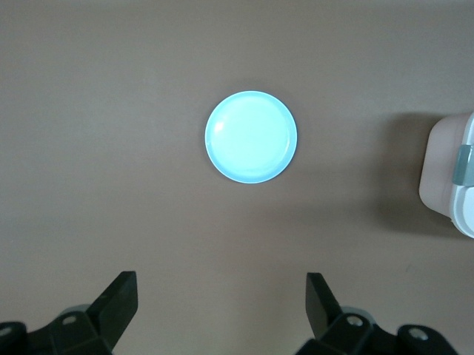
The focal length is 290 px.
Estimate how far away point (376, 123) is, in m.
0.59
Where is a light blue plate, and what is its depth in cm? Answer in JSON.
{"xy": [250, 129], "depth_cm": 58.9}
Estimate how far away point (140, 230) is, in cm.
62.6
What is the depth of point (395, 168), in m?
0.60
